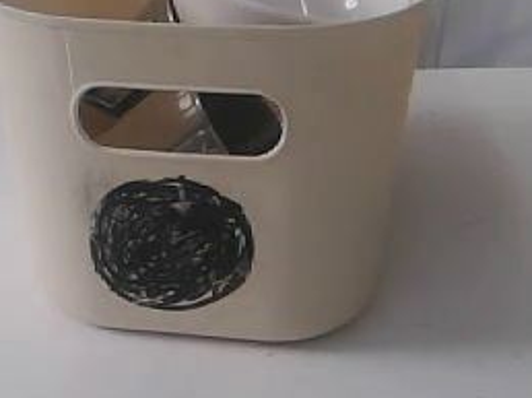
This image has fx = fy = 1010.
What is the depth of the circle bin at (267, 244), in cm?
38.7
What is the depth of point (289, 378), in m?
0.420
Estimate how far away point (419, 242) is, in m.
0.512
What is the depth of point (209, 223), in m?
0.397
